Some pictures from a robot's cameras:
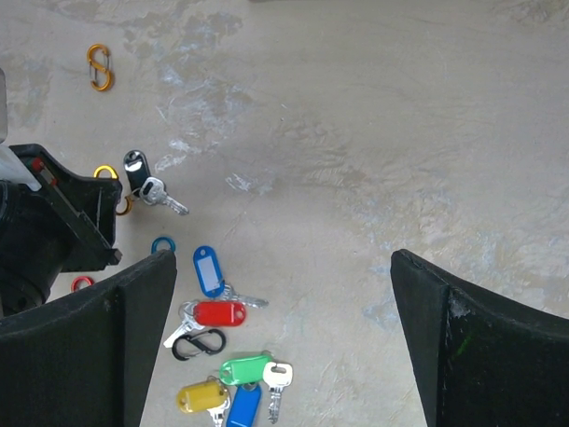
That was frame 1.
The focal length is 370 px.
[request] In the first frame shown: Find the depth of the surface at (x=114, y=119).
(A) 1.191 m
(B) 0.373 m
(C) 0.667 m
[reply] B
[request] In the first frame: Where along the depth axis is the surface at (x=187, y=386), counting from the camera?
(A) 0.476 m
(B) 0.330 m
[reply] B
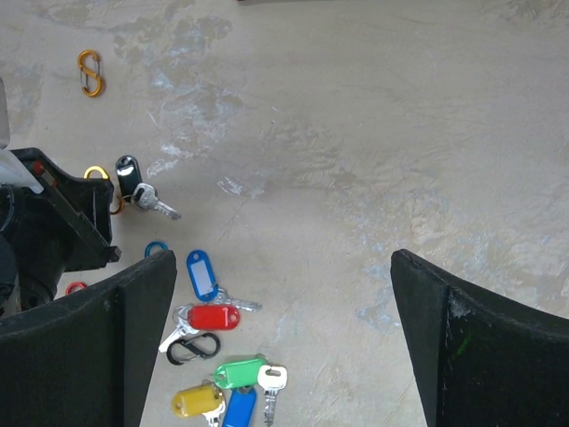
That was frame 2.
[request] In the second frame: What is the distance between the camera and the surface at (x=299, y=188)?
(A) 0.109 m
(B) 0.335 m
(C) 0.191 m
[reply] B
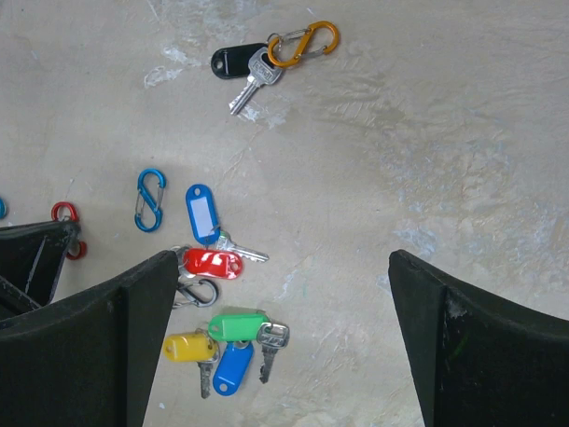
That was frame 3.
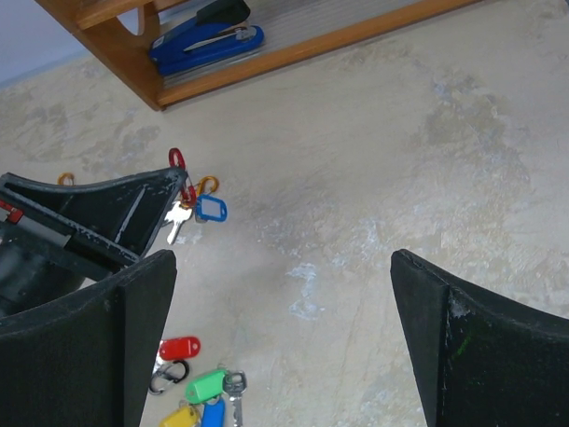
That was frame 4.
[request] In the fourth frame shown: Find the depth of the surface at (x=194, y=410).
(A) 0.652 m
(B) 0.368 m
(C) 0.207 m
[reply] B
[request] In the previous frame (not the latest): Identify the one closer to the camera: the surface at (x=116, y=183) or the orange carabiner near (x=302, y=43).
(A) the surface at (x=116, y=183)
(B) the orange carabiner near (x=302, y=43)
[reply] B
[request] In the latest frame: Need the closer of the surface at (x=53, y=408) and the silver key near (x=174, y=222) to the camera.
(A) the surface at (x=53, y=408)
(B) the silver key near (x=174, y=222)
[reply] A
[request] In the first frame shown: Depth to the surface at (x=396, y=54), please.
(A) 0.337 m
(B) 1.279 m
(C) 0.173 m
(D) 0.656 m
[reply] A
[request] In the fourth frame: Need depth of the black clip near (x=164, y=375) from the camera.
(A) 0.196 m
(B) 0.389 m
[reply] B
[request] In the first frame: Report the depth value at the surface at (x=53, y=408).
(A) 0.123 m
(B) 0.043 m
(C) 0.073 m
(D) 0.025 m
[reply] C
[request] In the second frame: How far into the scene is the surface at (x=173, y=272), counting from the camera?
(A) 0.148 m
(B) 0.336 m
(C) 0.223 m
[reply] A
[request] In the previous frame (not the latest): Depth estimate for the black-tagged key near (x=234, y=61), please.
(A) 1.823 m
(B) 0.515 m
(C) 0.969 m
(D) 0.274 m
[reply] D
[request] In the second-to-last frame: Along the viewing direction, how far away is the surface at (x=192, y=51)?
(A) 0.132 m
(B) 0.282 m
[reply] B
